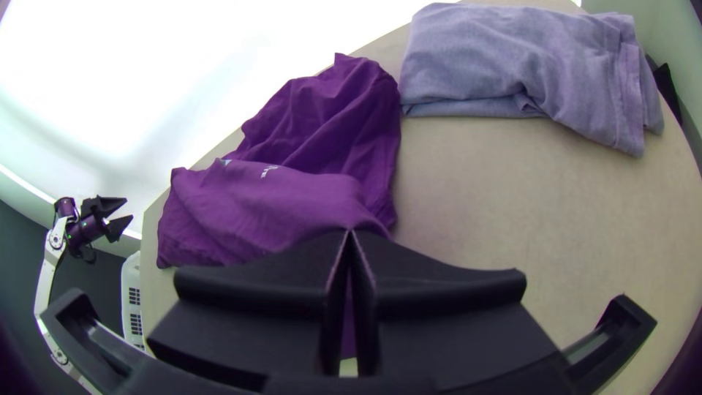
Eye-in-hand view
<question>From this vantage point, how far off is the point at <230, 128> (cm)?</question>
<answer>Depth: 49.0 cm.</answer>
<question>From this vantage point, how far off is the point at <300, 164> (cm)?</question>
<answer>Depth: 27.1 cm.</answer>
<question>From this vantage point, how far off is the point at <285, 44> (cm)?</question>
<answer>Depth: 37.7 cm.</answer>
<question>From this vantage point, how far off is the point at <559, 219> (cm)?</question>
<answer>Depth: 15.7 cm.</answer>
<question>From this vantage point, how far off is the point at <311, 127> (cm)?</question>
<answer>Depth: 29.6 cm.</answer>
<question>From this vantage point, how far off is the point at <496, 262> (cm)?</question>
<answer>Depth: 17.5 cm.</answer>
